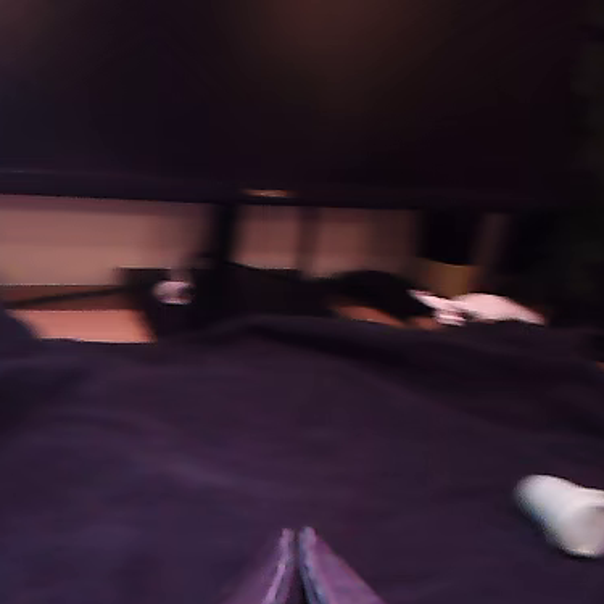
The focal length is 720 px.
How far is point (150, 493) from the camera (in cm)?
37.4
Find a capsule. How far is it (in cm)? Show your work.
Pixel: (570, 514)
Endpoints: (560, 549), (578, 485)
Size in the image = sqrt((578 - 560)^2 + (549 - 485)^2) = 66 px
True size: about 3.3 cm
Distance = focal length * true size / size in the image = 720 * 3.3 / 66 = 36.0 cm
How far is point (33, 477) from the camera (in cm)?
37.4
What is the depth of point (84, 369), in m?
0.471
